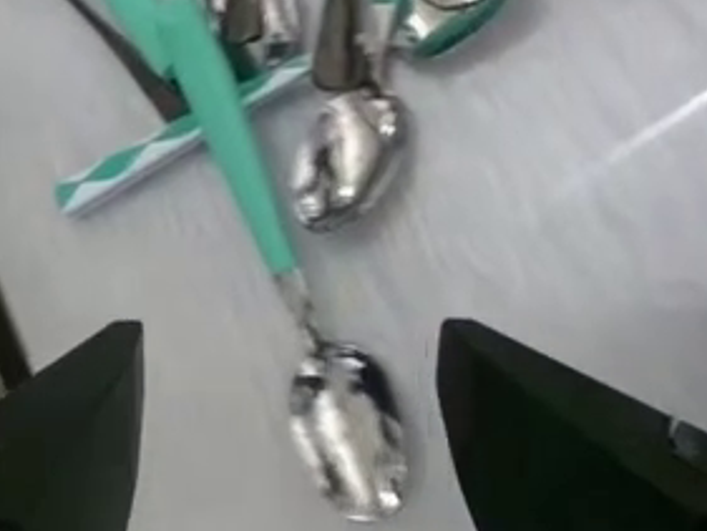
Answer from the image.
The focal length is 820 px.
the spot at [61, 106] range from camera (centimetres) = 34
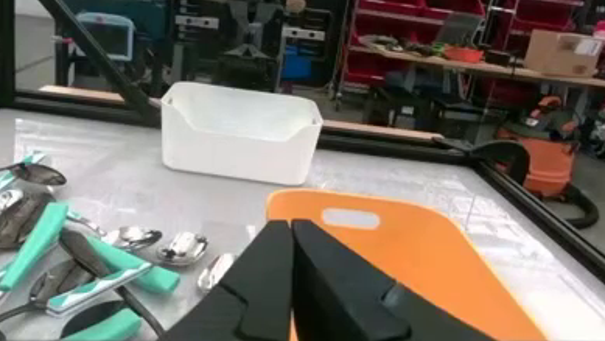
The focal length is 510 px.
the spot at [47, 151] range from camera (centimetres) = 58
